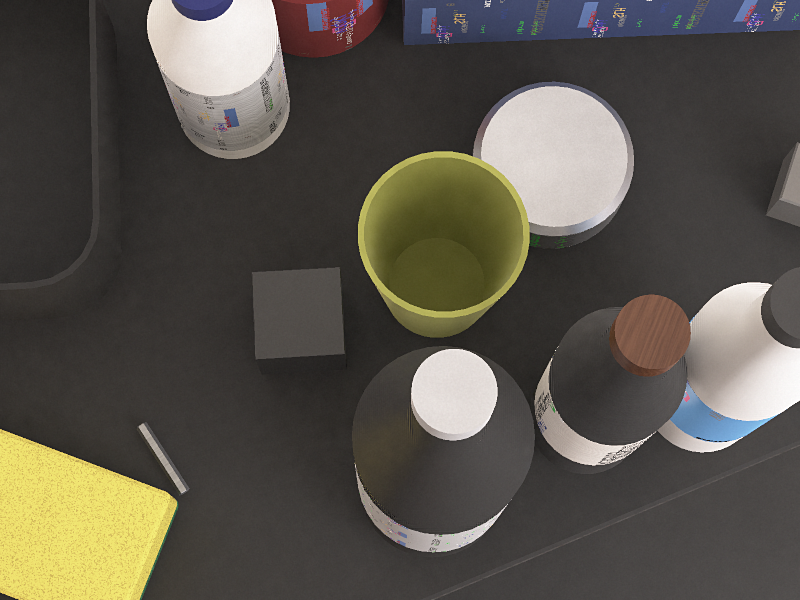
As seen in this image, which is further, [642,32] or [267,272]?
[642,32]

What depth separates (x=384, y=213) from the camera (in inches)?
32.65

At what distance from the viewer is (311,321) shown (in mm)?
850

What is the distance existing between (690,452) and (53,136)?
382mm

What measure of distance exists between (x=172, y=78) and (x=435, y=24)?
0.534 feet

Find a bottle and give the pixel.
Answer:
(611, 384)

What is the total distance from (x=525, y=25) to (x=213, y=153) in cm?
18.3

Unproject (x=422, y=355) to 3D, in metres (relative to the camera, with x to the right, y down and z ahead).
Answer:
(0.009, 0.023, 0.692)

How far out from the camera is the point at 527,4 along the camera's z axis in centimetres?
88.0

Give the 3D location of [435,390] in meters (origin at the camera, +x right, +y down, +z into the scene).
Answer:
(0.012, 0.031, 0.584)

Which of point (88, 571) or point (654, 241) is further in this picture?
point (654, 241)

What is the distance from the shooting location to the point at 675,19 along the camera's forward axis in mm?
910

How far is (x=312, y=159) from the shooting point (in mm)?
915

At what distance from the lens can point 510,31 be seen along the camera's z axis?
916mm

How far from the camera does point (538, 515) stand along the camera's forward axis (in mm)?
875

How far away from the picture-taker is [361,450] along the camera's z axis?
0.687 m

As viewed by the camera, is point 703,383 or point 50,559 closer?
point 703,383

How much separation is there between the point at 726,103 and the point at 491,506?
0.339m
